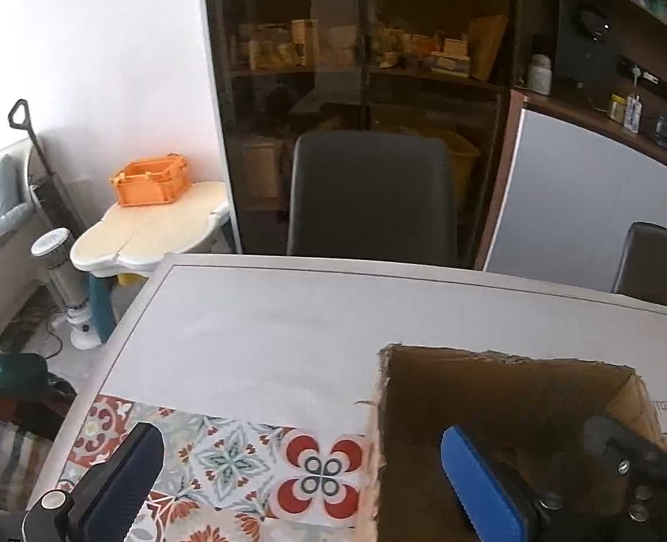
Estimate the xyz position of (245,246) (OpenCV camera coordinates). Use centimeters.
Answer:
(-32.2, -9.5, 128.3)

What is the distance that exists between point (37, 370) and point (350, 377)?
0.419 meters

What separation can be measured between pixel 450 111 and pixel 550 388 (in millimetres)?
975

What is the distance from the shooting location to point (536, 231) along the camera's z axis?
37.40 inches

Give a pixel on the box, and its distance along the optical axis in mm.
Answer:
[498, 391], 247 mm

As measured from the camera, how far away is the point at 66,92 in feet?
3.877

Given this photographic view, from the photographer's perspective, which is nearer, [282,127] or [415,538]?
[415,538]

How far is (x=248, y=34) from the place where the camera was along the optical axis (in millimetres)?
886

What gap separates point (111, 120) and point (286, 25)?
94.6cm

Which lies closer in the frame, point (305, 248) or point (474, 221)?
point (305, 248)

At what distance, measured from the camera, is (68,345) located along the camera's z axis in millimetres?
1300

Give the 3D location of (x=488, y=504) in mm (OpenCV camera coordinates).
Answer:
(42, 57, 71)

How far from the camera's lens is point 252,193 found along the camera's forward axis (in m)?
1.186

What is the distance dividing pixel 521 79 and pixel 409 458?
115.5 cm

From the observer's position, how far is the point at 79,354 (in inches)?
49.94

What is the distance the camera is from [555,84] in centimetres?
95.3

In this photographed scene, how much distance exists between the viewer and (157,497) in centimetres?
26.3

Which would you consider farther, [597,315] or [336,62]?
[336,62]
